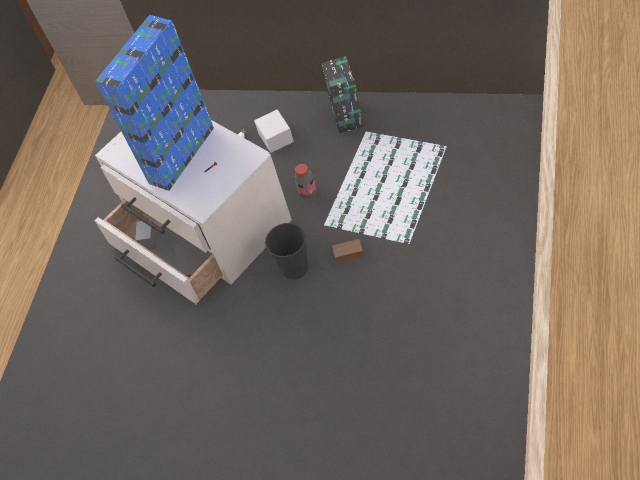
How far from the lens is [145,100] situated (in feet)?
5.684

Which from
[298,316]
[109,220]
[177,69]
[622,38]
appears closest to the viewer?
[177,69]

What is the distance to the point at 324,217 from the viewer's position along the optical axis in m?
2.101

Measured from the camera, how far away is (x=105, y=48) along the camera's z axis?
3207mm

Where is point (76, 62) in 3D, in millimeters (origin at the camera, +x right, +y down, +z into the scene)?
(-905, -660, 3298)

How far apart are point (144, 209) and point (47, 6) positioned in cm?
141.0

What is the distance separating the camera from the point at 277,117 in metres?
2.236

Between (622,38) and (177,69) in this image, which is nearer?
(177,69)

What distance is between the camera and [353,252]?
2.004 metres

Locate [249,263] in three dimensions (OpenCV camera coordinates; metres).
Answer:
(-0.163, 0.054, 2.056)

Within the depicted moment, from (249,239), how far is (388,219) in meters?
0.328

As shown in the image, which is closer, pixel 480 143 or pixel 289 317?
pixel 289 317

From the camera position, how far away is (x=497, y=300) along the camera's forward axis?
6.237ft

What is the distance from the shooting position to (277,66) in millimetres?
2594

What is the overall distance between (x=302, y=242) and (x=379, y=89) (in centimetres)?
78.7

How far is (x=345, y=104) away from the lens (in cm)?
216.4

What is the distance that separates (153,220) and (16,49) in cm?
157.3
